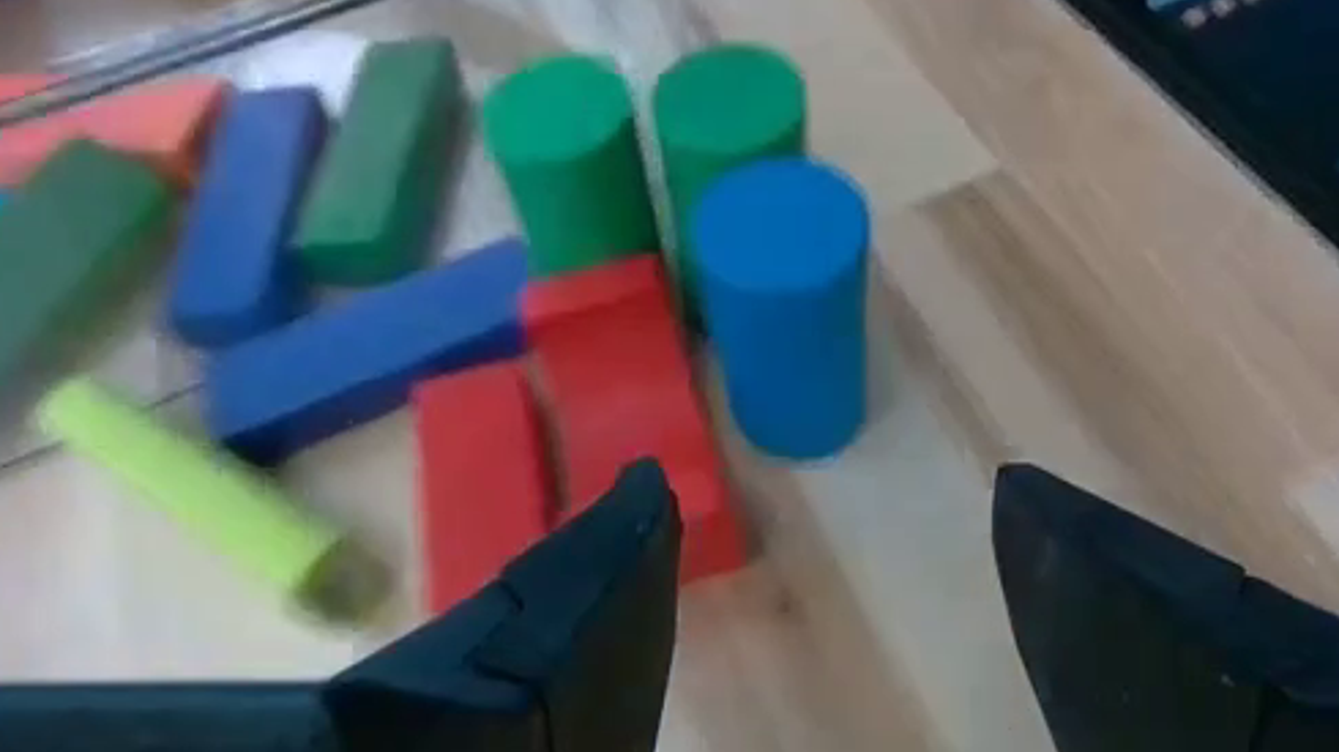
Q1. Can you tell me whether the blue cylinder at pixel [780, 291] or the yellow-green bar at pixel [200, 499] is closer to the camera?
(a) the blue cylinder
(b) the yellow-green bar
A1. a

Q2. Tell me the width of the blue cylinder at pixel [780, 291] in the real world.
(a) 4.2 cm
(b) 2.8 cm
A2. b

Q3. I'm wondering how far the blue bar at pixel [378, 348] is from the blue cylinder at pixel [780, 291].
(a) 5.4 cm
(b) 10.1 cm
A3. b

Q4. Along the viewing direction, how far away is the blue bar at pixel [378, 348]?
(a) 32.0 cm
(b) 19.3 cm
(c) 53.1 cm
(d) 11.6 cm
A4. b

